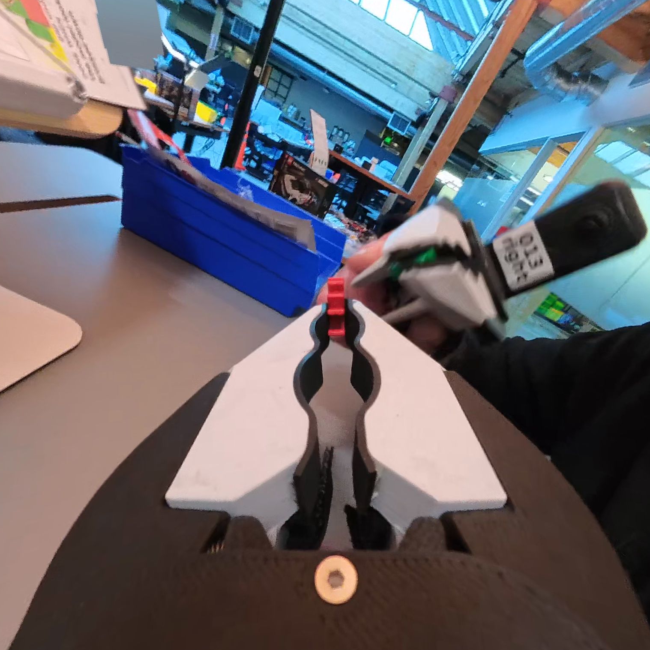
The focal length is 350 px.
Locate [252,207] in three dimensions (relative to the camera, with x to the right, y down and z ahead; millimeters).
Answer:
(-83, -136, 413)

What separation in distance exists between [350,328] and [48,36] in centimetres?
27.0

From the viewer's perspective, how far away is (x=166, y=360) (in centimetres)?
31.5

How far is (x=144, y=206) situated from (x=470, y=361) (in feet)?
1.503

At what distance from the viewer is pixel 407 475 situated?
65mm

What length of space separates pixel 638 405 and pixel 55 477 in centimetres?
41.5

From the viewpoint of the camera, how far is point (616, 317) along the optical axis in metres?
2.957

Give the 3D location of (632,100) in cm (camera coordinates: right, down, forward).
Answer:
(282.8, -204.1, 313.7)

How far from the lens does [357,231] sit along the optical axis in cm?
232.0

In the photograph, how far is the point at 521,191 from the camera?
4.532 metres

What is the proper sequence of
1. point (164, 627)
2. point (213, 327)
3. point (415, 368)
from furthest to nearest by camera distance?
1. point (213, 327)
2. point (415, 368)
3. point (164, 627)

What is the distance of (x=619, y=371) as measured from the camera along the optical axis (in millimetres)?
305

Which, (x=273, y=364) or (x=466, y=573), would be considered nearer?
(x=466, y=573)

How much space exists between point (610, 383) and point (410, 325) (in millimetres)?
249

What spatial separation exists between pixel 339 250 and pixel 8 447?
19.81 inches

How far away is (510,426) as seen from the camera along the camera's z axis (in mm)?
75

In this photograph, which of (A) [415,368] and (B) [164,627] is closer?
(B) [164,627]

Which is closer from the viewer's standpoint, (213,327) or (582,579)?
(582,579)

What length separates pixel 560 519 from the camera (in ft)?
0.186

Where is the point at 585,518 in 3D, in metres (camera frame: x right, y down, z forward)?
(0.046, 0.034, 0.057)

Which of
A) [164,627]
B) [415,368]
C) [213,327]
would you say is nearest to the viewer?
[164,627]

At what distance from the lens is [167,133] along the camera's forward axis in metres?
2.787
